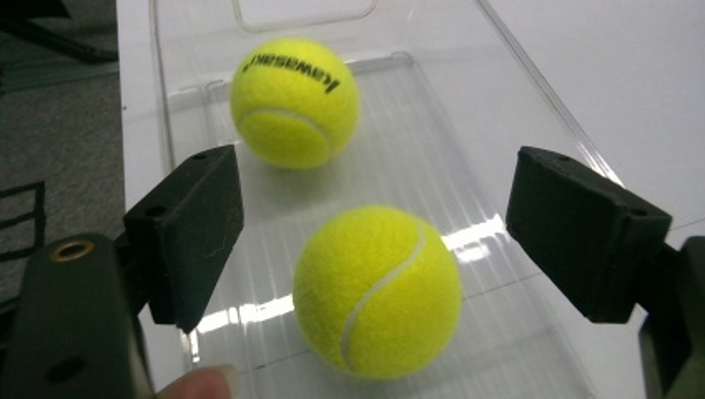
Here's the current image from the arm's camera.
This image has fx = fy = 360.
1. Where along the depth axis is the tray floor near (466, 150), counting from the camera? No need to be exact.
22 centimetres
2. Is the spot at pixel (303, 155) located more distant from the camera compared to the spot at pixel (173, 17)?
no
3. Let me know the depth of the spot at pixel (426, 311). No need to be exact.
12 centimetres
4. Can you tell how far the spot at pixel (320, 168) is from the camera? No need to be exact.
20 centimetres
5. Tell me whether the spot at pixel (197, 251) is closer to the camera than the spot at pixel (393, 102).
yes
